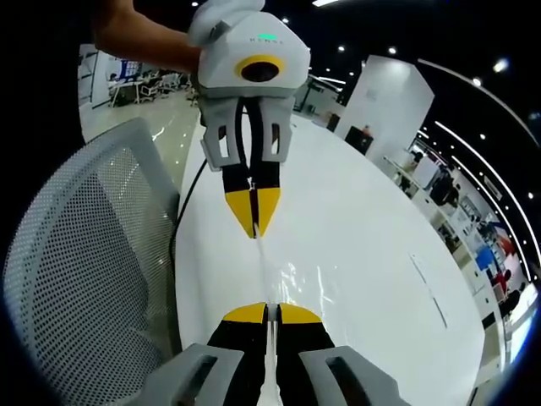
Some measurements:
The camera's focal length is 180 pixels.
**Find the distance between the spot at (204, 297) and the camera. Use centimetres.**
Approximately 19 cm

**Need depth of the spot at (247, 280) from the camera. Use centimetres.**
Approximately 23 cm

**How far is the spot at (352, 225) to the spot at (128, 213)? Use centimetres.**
Approximately 46 cm

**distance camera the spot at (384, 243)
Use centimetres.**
Approximately 41 cm

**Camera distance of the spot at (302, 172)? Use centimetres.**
Approximately 54 cm

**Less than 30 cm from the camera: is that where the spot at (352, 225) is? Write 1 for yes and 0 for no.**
0

